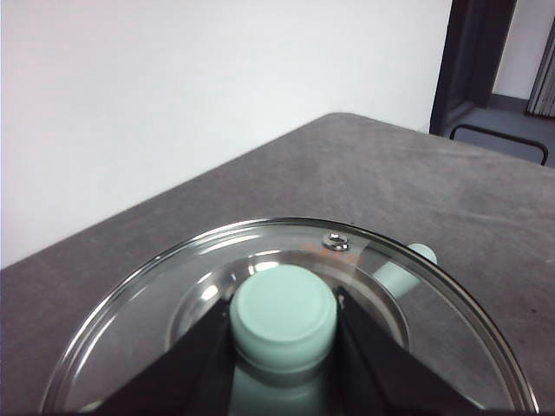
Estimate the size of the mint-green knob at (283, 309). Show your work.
Real size ≈ 3.1 cm
Edges: (283, 265), (283, 373)
Apparent size = 373 - 265 = 108 px
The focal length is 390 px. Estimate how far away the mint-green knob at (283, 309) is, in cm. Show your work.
Distance from the camera = focal length * real size / apparent size = 390 * 3.1 / 108 = 11.2 cm
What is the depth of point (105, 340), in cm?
15.5
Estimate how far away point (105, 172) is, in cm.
57.2
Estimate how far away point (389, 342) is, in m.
0.087
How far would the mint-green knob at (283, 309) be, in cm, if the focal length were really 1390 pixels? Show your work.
Distance from the camera = focal length * real size / apparent size = 1390 * 3.1 / 108 = 39.9 cm
